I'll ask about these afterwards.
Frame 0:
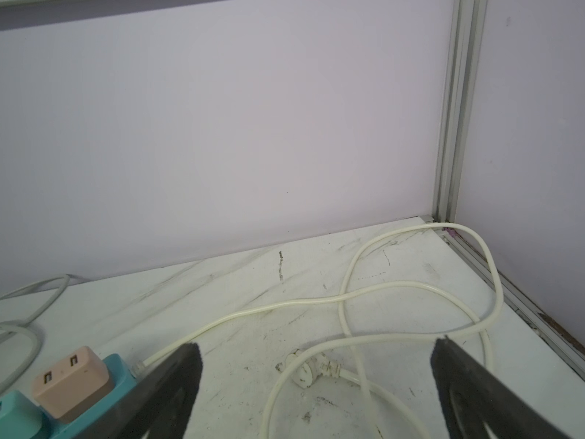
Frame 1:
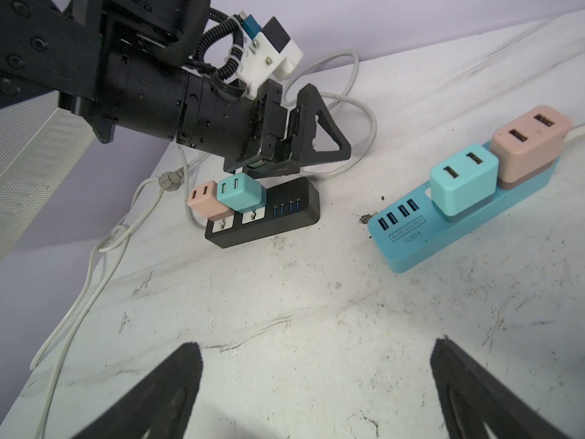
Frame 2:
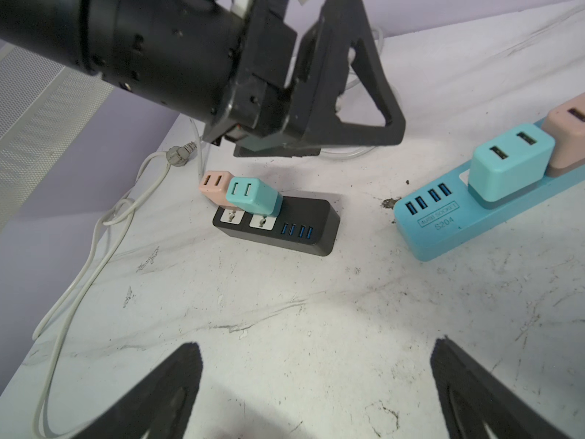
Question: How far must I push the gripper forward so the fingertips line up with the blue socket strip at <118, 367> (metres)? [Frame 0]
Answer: 0.106

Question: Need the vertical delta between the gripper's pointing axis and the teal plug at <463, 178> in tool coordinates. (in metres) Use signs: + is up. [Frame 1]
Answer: +0.029

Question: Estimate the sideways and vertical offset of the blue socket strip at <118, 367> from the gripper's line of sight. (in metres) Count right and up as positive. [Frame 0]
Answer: [-0.205, -0.170]

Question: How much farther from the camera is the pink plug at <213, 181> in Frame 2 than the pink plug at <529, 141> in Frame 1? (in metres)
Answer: 0.110

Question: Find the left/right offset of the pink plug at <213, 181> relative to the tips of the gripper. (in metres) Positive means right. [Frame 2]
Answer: -0.109

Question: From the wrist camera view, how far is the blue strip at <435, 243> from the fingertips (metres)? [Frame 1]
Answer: 0.164

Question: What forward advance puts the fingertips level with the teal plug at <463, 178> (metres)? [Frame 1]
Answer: 0.101

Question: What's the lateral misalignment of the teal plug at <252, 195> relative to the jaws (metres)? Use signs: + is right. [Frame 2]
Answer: -0.056

